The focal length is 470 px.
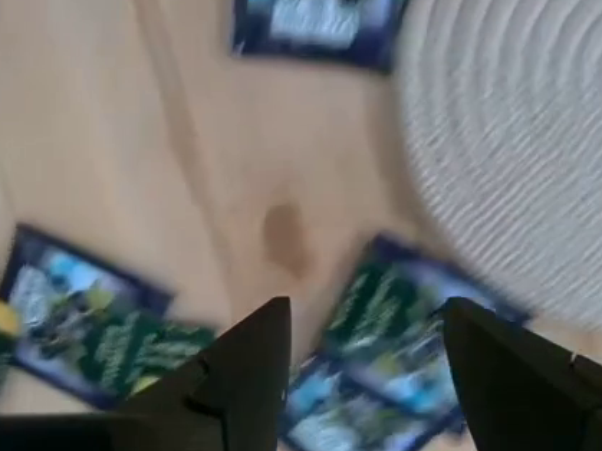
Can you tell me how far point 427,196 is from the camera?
0.604 feet

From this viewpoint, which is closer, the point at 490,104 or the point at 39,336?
the point at 490,104

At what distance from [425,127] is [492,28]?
0.04 meters

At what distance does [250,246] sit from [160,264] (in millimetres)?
40

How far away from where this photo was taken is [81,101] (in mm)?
201

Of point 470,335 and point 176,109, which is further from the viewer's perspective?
point 176,109

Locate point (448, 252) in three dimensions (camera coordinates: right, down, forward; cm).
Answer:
(6.1, 1.1, 19.0)

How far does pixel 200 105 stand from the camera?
196mm

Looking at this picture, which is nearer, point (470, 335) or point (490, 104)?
point (470, 335)

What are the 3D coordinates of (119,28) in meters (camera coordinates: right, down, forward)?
(-0.073, -0.080, 0.196)

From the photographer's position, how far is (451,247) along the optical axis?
18.9 centimetres

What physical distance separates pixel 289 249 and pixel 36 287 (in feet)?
0.36

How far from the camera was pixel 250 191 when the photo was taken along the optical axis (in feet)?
0.65

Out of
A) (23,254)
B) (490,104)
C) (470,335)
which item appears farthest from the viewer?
(23,254)

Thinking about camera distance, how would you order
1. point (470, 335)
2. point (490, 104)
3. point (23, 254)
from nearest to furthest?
point (470, 335)
point (490, 104)
point (23, 254)

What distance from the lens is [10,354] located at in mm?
211

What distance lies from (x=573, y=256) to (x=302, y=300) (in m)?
0.11

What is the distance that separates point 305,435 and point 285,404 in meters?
0.02

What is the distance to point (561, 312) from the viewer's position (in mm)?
182

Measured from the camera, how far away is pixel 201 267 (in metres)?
0.20

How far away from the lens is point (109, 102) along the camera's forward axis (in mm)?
200

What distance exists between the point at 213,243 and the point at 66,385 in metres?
0.09

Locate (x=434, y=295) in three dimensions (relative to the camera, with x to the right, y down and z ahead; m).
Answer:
(0.055, 0.029, 0.189)
